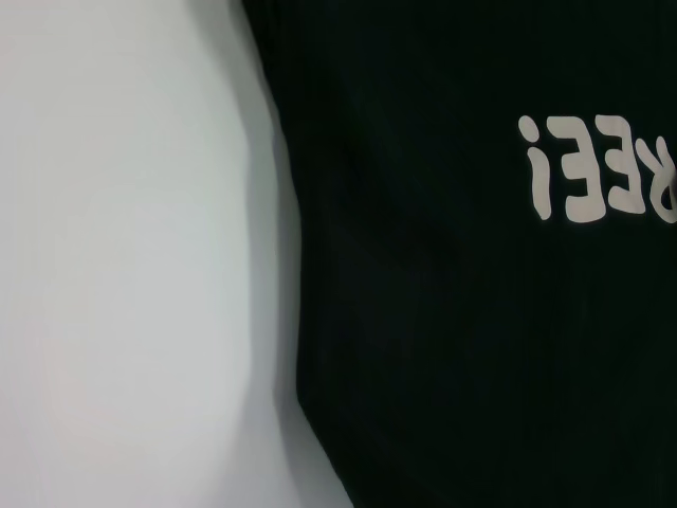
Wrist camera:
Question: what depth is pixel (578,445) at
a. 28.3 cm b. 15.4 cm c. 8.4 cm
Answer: a. 28.3 cm

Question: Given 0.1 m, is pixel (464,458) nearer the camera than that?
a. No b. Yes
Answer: a. No

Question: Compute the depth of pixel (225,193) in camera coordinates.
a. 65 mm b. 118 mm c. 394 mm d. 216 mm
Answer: d. 216 mm

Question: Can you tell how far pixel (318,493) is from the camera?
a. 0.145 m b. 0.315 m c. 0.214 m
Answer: c. 0.214 m

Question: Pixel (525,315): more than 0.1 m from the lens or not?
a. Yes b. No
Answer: a. Yes

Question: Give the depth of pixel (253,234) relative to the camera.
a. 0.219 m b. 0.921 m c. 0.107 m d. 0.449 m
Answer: a. 0.219 m

